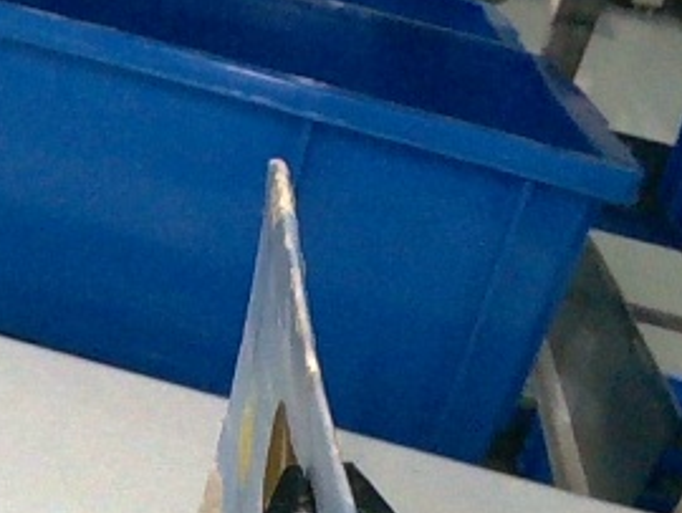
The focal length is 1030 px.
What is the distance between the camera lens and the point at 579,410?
63.9 centimetres

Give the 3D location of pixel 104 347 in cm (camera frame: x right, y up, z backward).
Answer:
(-11.8, -4.6, -50.1)

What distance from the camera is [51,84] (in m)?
0.455

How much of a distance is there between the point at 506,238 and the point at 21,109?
22.9cm

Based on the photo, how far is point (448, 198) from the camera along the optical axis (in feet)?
1.518

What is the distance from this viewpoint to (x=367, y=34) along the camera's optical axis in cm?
78.7

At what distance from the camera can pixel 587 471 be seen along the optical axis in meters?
0.596

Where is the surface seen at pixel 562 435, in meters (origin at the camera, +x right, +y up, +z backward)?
(0.134, -0.111, -0.642)

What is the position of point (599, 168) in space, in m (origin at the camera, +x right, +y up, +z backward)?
(0.109, 0.038, -0.448)

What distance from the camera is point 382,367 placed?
0.497 m

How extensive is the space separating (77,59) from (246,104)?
0.079 m

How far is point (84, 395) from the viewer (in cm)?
41.7

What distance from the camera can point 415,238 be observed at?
471 mm

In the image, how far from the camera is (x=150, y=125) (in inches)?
18.04
